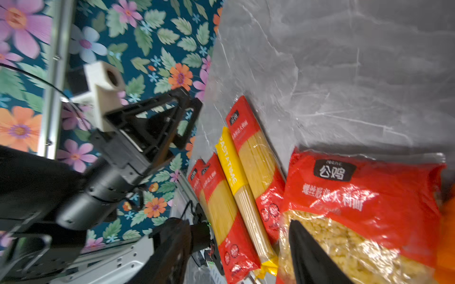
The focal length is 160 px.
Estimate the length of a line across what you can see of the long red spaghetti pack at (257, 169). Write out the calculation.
Physical size ≈ 7.5 cm
Endpoints: (245, 174), (277, 162)
Size in pixels = √((277 - 245)² + (174 - 162)²) = 34 px
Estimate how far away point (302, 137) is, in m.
0.286
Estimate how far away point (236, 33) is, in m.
0.483
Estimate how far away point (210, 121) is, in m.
0.549
